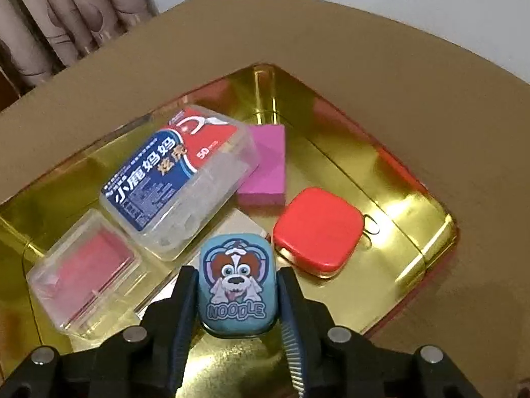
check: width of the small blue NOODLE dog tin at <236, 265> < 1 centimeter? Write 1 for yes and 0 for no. 0
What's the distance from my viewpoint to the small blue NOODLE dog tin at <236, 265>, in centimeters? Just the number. 11
